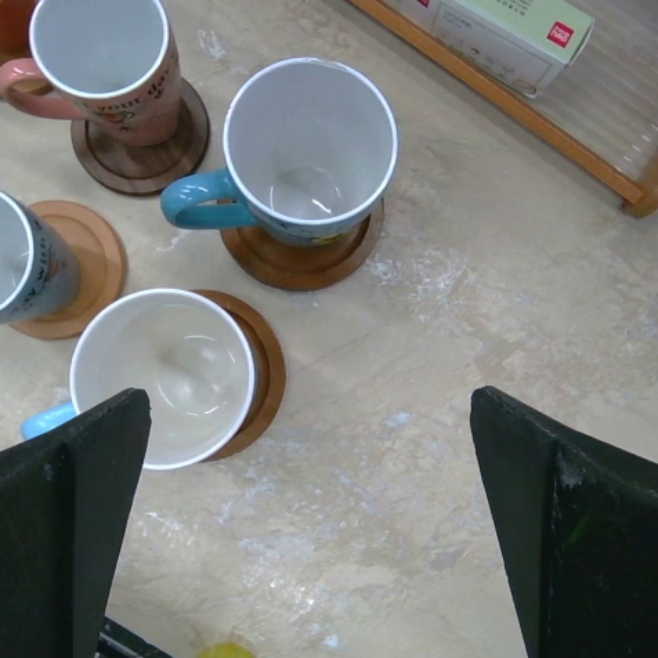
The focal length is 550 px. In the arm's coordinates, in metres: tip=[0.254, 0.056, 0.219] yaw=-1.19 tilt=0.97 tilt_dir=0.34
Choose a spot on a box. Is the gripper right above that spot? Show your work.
Box: pixel (523, 42)
Where the gripper would land: (296, 388)
Error right in the picture ≈ 0.136 m
Error up in the picture ≈ 0.205 m
Picture right, in the arm's axes = (cos(yaw), sin(yaw)) = (cos(-1.19), sin(-1.19)) = (0.372, -0.928)
Picture up, in the arm's axes = (-sin(yaw), cos(yaw)) = (0.928, 0.372)
Move = error right * picture right + error up * picture up = 0.136 * (0.372, -0.928) + 0.205 * (0.928, 0.372) = (0.241, -0.050) m
Target = tip + move = (0.254, 0.056) + (0.241, -0.050) = (0.495, 0.006) m
Distance to move = sqrt(0.241^2 + (-0.050)^2) = 0.246 m
Lined up (within 0.02 m)? 0.246 >= 0.02, so no
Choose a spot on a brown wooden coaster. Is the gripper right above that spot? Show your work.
Brown wooden coaster: pixel (90, 235)
Where the gripper would land: (296, 388)
Error right in the picture ≈ -0.133 m
Error up in the picture ≈ 0.100 m
Picture right, in the arm's axes = (cos(yaw), sin(yaw)) = (cos(-1.19), sin(-1.19)) = (0.372, -0.928)
Picture up, in the arm's axes = (-sin(yaw), cos(yaw)) = (0.928, 0.372)
Move = error right * picture right + error up * picture up = -0.133 * (0.372, -0.928) + 0.100 * (0.928, 0.372) = (0.043, 0.161) m
Target = tip + move = (0.254, 0.056) + (0.043, 0.161) = (0.297, 0.217) m
Distance to move = sqrt(0.043^2 + 0.161^2) = 0.167 m
Lined up (within 0.02 m)? 0.167 >= 0.02, so no
